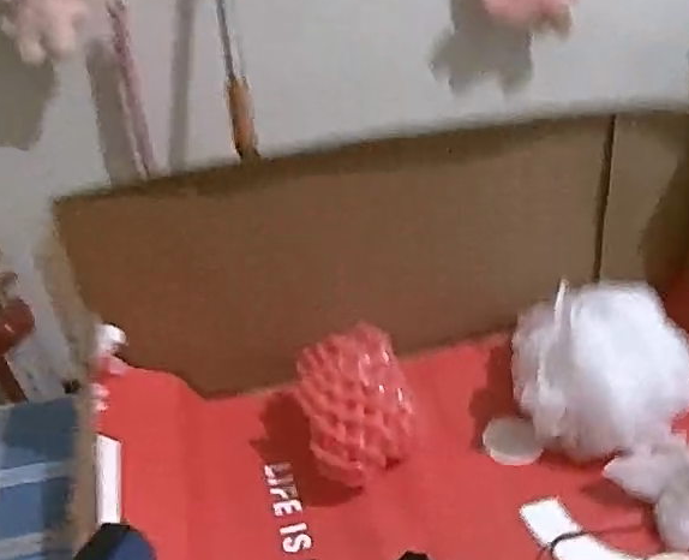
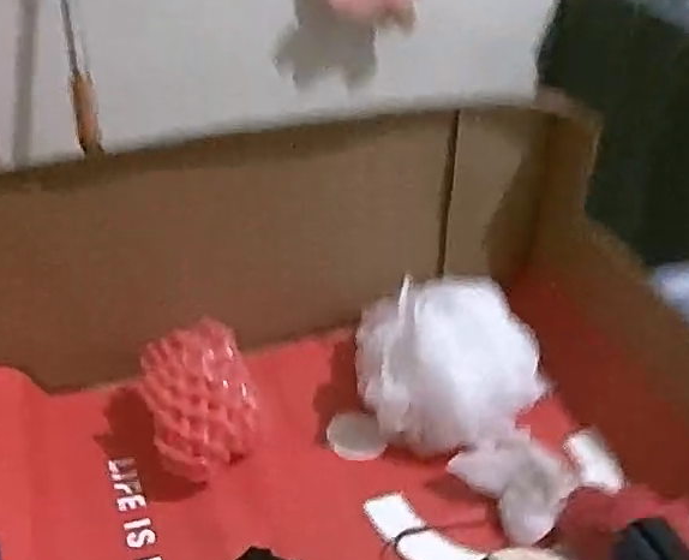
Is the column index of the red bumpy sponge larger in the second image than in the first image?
No.
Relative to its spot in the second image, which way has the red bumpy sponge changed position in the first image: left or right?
Right.
